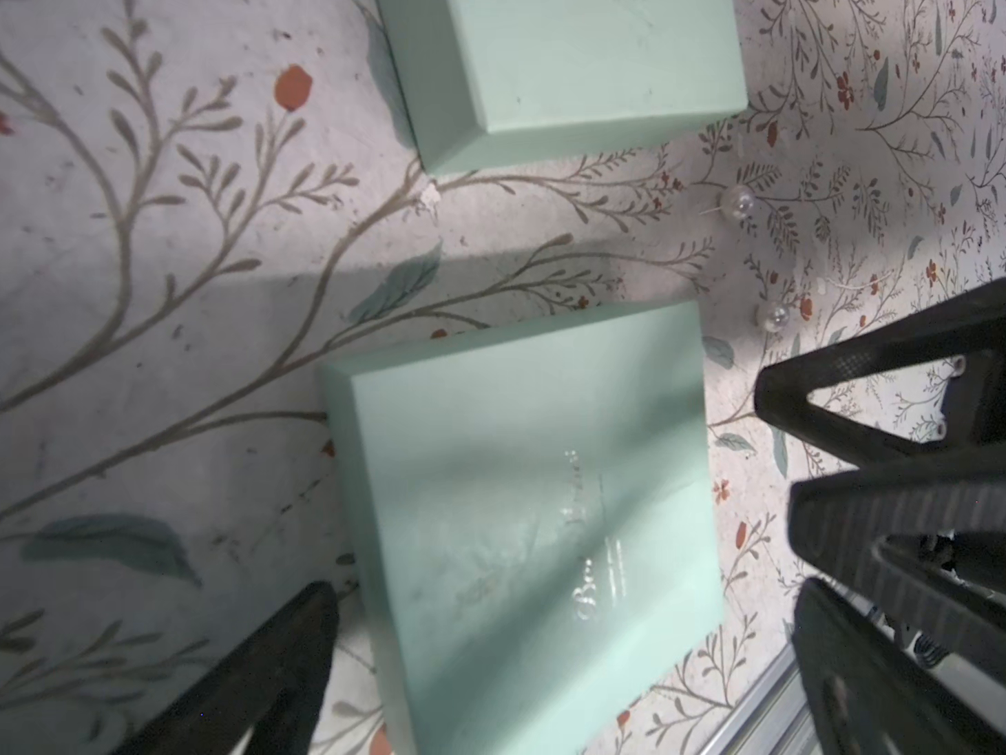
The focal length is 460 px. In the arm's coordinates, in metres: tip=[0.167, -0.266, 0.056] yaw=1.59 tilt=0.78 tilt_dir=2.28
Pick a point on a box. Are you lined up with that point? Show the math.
Box: at (531, 502)
Going straight down, the gripper lands at: (546, 593)
Error right in the image ≈ -0.004 m
Error up in the image ≈ 0.019 m
Image right, in the arm's axes = (cos(yaw), sin(yaw)) = (cos(1.59), sin(1.59)) = (-0.019, 1.000)
Image up, in the arm's axes = (-sin(yaw), cos(yaw)) = (-1.000, -0.019)
Move = error right × image right + error up × image up = -0.004 × (-0.019, 1.000) + 0.019 × (-1.000, -0.019) = (-0.019, -0.004) m
Target = tip + move = (0.167, -0.266) + (-0.019, -0.004) = (0.148, -0.270) m
Distance to move = √((-0.019)² + (-0.004)²) = 0.019 m
Lined up (within 0.02 m)? 0.019 < 0.02, so yes
